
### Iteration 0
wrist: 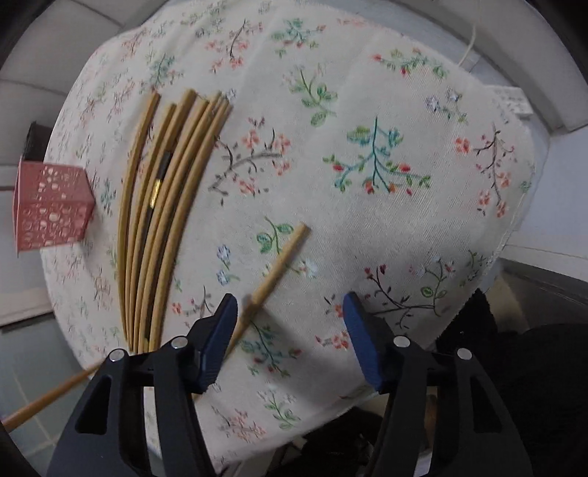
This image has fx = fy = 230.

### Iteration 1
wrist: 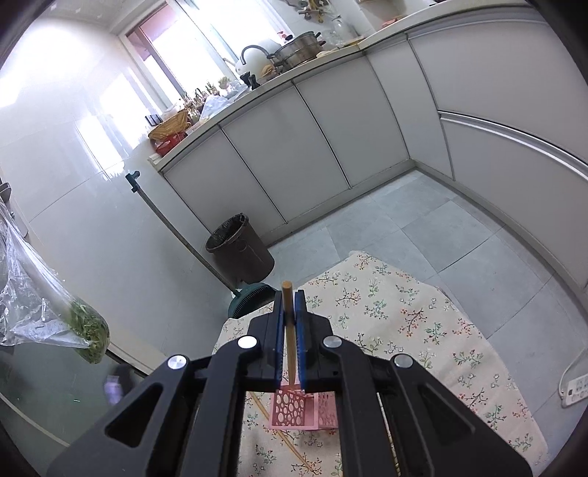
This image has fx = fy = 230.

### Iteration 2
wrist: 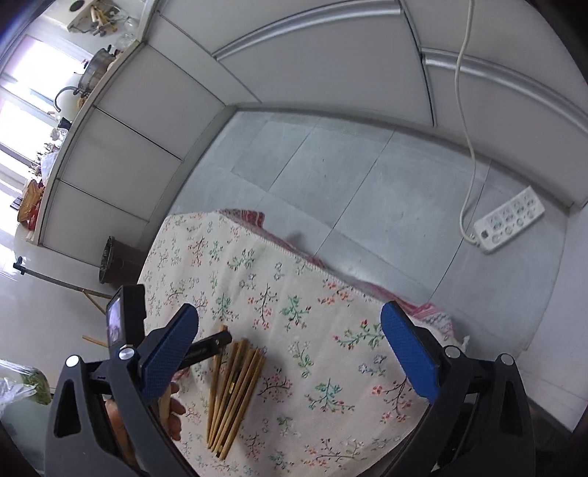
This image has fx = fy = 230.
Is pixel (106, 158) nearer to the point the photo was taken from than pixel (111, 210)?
yes
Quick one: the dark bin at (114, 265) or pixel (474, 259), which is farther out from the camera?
dark bin at (114, 265)
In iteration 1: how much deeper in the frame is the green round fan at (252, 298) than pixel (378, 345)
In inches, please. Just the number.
24.2
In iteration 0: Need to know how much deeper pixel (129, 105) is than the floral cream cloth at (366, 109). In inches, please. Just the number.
1.8
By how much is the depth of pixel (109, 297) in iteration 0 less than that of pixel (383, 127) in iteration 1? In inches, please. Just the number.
32.5
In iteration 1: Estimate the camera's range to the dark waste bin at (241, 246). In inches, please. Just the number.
40.8
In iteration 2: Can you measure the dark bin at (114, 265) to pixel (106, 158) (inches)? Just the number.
21.5
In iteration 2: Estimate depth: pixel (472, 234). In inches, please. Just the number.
14.9
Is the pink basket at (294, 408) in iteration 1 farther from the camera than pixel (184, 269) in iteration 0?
yes
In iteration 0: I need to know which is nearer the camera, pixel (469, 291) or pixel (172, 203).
pixel (469, 291)
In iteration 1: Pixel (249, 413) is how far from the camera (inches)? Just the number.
14.4
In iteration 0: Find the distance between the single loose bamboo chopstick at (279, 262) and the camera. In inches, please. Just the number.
5.0
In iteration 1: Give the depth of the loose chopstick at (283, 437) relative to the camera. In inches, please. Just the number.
11.8
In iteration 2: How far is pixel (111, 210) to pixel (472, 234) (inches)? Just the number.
59.3
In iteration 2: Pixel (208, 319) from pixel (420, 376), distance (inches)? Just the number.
13.3
